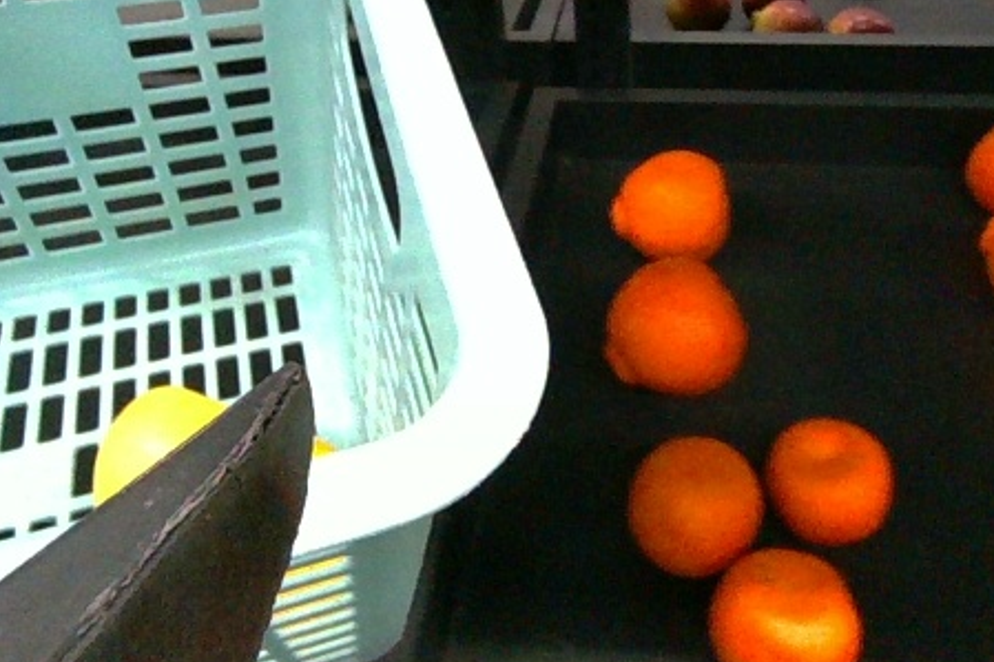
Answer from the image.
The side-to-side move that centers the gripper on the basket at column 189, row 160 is 19cm to the left.
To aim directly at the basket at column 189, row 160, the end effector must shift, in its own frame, down.
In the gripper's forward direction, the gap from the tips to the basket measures 27cm.
